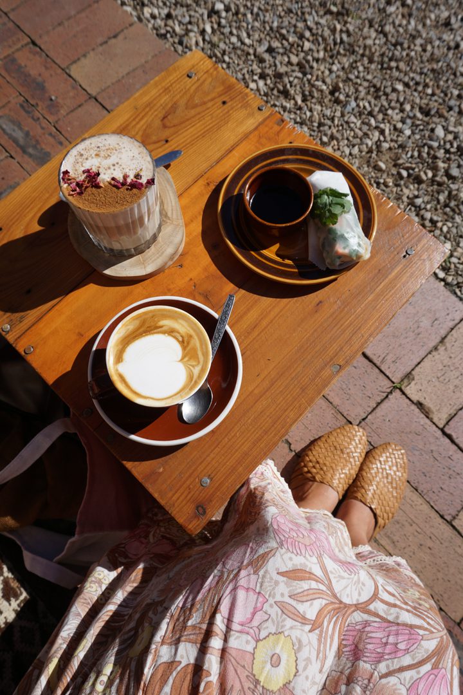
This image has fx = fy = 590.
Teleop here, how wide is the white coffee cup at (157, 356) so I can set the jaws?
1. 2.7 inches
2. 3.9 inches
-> 2.
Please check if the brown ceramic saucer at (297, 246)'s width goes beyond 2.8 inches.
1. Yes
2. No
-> 1.
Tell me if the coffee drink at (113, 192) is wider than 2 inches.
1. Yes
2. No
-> 1.
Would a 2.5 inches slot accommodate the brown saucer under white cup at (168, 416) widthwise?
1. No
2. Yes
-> 1.
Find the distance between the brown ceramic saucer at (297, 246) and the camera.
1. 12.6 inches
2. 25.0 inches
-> 2.
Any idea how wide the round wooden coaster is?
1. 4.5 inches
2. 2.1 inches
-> 1.
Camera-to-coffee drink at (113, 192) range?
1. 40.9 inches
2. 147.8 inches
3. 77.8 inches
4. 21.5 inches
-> 4.
